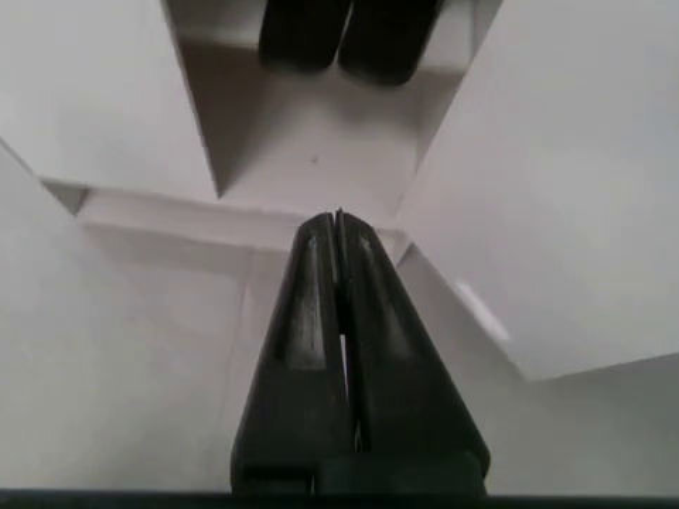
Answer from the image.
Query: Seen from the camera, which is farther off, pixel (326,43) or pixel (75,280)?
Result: Pixel (75,280).
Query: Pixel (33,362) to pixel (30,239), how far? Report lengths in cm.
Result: 20.9 centimeters.
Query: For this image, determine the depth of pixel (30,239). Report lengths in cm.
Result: 72.5 centimeters.
